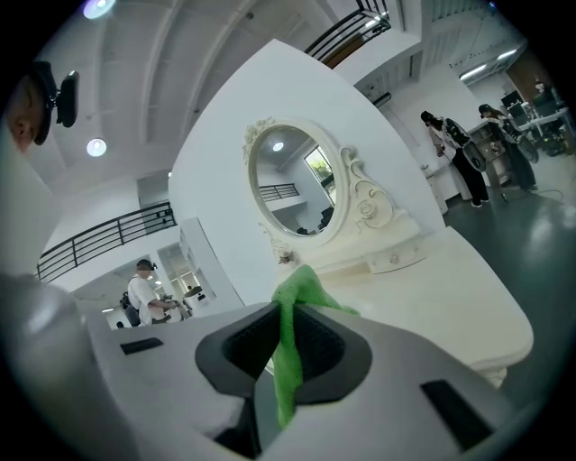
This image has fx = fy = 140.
Query: Compare point (x=339, y=185) with point (x=242, y=115): which one is closer to the camera? Tell me briefly.
Result: Point (x=339, y=185) is closer to the camera.
Query: Would you say point (x=260, y=253) is behind point (x=338, y=128), depth-wise, from the camera's view?
Result: Yes
Query: Between point (x=292, y=324) and point (x=242, y=115), how far is it (mm)? Tell me briefly.
Result: Somewhere around 983 millimeters.
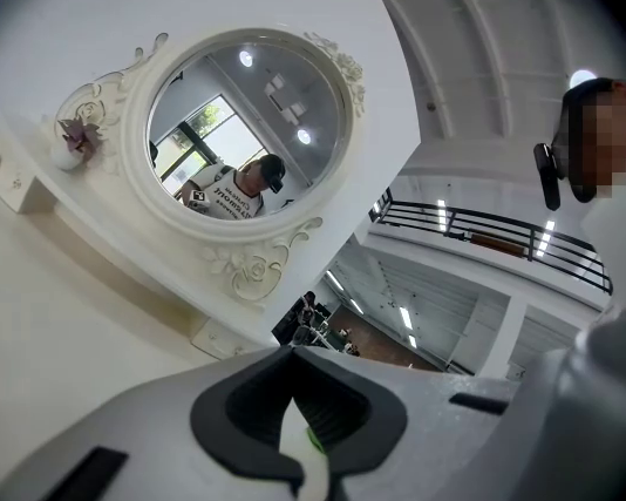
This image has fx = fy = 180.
Query: Compare point (x=349, y=327) with point (x=424, y=161): which one is closer to the camera? Tell me briefly.
Result: Point (x=424, y=161) is closer to the camera.
Query: Would you say point (x=254, y=300) is behind point (x=331, y=419), depth-wise, from the camera's view?
Result: Yes
Query: Between point (x=424, y=161) and point (x=254, y=300), how far is it (mm)? Tell me briefly.
Result: Somewhere around 5016 millimeters.
